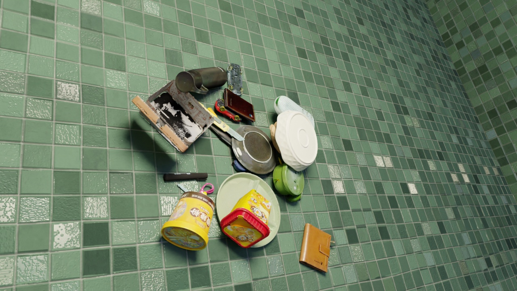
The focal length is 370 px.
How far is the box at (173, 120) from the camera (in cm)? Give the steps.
Opposite edges: (136, 95), (188, 148)
True span across the line of sight ≈ 20.3 cm
Apparent span = √((188 − 136)² + (148 − 95)²) = 74 px
Distance = focal length × true span ÷ apparent span = 370 × 20.3 ÷ 74 = 101.5 cm
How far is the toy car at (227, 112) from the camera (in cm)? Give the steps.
Opposite edges: (217, 99), (239, 121)
True span across the line of sight ≈ 10.3 cm
Apparent span = √((239 − 217)² + (121 − 99)²) = 31 px
Distance = focal length × true span ÷ apparent span = 370 × 10.3 ÷ 31 = 122.9 cm
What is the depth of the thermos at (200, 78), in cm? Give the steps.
Opposite edges: (175, 84), (227, 77)
True span across the line of sight ≈ 16.1 cm
Apparent span = √((227 − 175)² + (84 − 77)²) = 52 px
Distance = focal length × true span ÷ apparent span = 370 × 16.1 ÷ 52 = 114.6 cm
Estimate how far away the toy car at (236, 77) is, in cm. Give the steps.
Opposite edges: (233, 63), (236, 94)
True span across the line of sight ≈ 11.0 cm
Apparent span = √((236 − 233)² + (94 − 63)²) = 31 px
Distance = focal length × true span ÷ apparent span = 370 × 11.0 ÷ 31 = 131.3 cm
